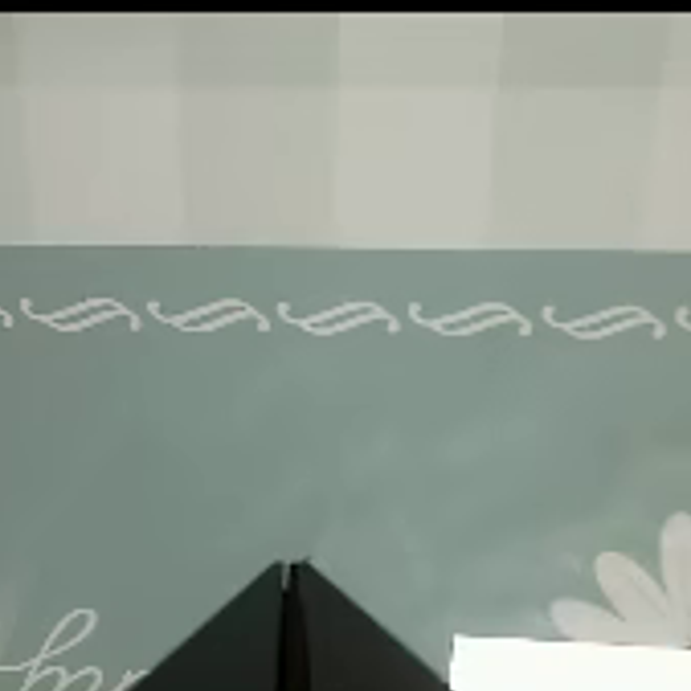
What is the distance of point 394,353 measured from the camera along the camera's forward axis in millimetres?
270

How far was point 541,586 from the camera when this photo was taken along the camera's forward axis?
28.9cm

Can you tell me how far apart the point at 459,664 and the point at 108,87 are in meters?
0.203

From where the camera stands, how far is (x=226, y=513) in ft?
0.929

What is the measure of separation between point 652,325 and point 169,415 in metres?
0.140

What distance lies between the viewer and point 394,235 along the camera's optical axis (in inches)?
10.27

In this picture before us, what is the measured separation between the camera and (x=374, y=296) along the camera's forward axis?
26.5 cm

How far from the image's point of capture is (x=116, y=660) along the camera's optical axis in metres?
0.298

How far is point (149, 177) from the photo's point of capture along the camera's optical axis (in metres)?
0.255

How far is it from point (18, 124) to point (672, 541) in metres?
0.223

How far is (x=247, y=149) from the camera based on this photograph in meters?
0.254

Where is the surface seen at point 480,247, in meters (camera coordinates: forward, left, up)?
(0.262, -0.037, 0.027)

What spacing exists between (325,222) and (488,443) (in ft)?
0.264

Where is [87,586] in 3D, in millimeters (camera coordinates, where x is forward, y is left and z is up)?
(290, 82, -77)

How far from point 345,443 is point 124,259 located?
8.3 centimetres

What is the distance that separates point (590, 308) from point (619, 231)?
0.022m

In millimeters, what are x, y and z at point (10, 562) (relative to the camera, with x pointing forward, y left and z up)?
(288, 106, -69)

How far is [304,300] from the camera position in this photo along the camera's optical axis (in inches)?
10.44
